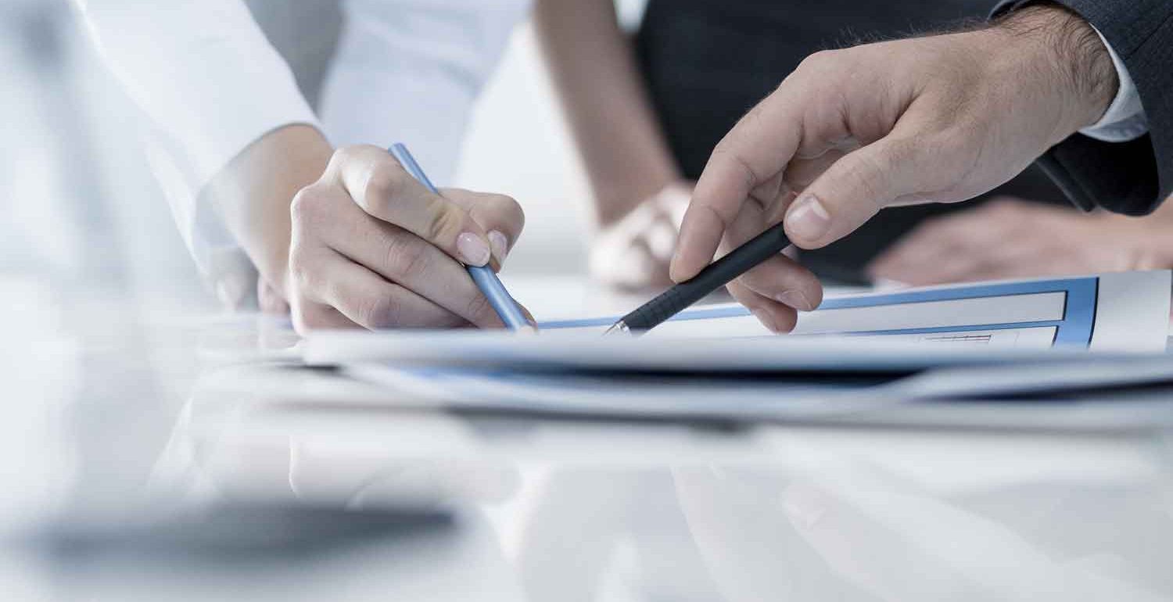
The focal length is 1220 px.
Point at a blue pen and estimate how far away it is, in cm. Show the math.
Position in the image: (474, 271)
Opposite edges: (394, 145), (521, 327)
Apparent size = √((521 - 394)² + (327 - 145)²) = 222 px
Real size ≈ 9.4 cm
Depth = focal length × real size / apparent size = 1220 × 9.4 / 222 = 51.7 cm
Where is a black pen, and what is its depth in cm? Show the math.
Position in the image: (703, 281)
Opposite edges: (609, 334), (785, 232)
Apparent size = √((785 - 609)² + (334 - 232)²) = 203 px
Real size ≈ 8.6 cm
Depth = focal length × real size / apparent size = 1220 × 8.6 / 203 = 51.7 cm
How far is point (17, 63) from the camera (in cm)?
65.3
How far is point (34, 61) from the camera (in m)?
0.652
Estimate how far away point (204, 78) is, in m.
0.665
